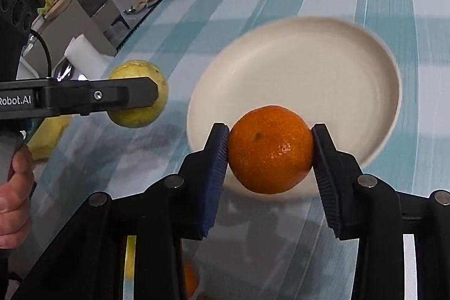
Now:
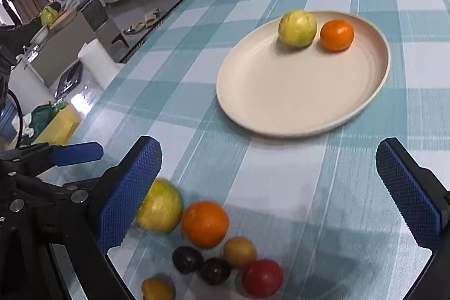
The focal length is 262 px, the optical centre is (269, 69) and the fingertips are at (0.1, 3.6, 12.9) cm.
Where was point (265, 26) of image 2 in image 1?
[250, 35]
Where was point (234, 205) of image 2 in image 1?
[204, 260]
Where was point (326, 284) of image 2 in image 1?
out of view
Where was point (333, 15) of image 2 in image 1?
[331, 27]
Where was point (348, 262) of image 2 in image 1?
out of view
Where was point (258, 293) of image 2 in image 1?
out of view
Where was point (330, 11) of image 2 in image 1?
[328, 18]
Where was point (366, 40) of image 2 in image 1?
[372, 60]
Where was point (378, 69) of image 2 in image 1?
[385, 101]
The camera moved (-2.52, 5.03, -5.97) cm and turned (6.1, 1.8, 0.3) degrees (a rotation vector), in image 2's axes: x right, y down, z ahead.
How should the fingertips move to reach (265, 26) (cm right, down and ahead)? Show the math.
Match in image 1: (250, 35)
Lens distortion: small
With the camera's turn undone = (250, 35) rotated by (-6.1, -1.8, -0.3) degrees = (242, 63)
Disparity in y = 63 - 26 = 37 px
Pixels from centre = 63 - 69 = -6 px
Depth = (focal length × move down - pixels from centre × move ahead) / disparity = (262 × 5.03 - (-6) × (-5.97)) / 37 = (1317.86 - 35.82) / 37 = 1282.04 / 37 = 34.6 cm
Right of the camera = (x - centre x) × depth / focal length = (265 - 269) × 34.6 / 262 = -0.5 cm
Down from the camera = (y - centre y) × depth / focal length = (26 - 69) × 34.6 / 262 = -5.7 cm
Offset = (right, down, depth) - fingertips = (-0.5, -5.7, 34.6) - (0.1, 3.6, 12.9) = (-0.6, -9.3, 21.7) cm
Would the fingertips close on that exact spot? no
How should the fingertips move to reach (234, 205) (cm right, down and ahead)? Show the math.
Match in image 1: (204, 260)
Lens distortion: too large to triangulate
Estimated depth ≈ 20.4 cm
Right of the camera ≈ -3.0 cm
Down from the camera ≈ 11.8 cm
Offset = (right, down, depth) - fingertips = (-3.0, 11.8, 20.4) - (0.1, 3.6, 12.9) = (-3.1, 8.2, 7.5) cm
Would the fingertips close on that exact spot? no
